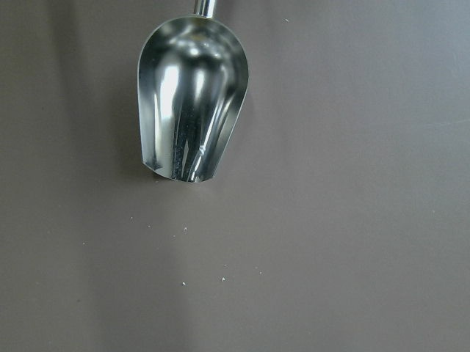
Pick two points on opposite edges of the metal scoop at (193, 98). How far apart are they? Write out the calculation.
Physical size ≈ 14.3 cm
Endpoints: (193, 15), (193, 181)
Size in pixels = 181 - 15 = 166 px
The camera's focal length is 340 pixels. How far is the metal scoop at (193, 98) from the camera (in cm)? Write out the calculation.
Distance = focal length × physical size / size in pixels = 340 × 14.3 / 166 = 29.3 cm
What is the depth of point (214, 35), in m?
0.290
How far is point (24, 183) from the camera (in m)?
0.332
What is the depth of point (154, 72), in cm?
29.7
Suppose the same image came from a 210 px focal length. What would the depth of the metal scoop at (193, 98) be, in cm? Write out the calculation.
Distance = focal length × physical size / size in pixels = 210 × 14.3 / 166 = 18.1 cm
